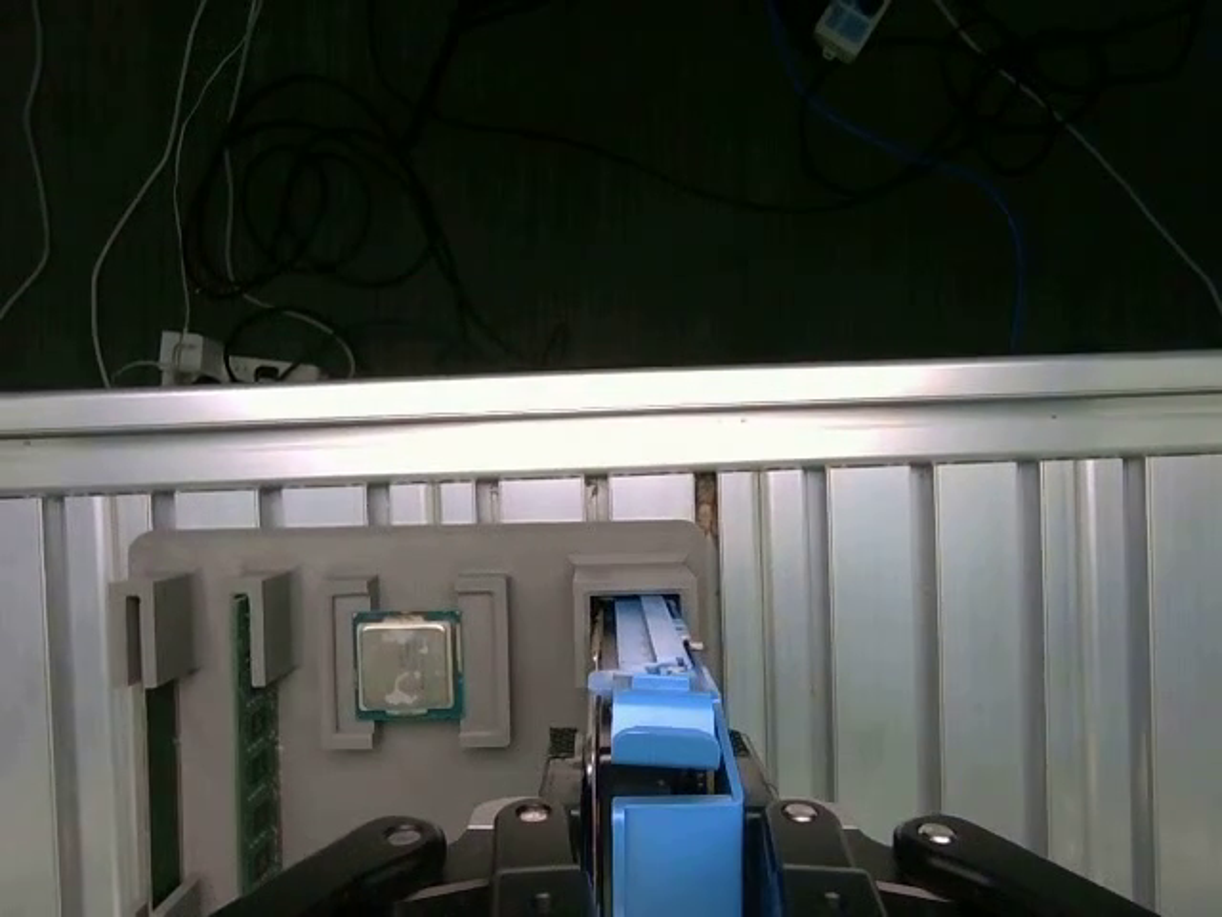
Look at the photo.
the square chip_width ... 3.5 cm.
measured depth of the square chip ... 25.6 cm.
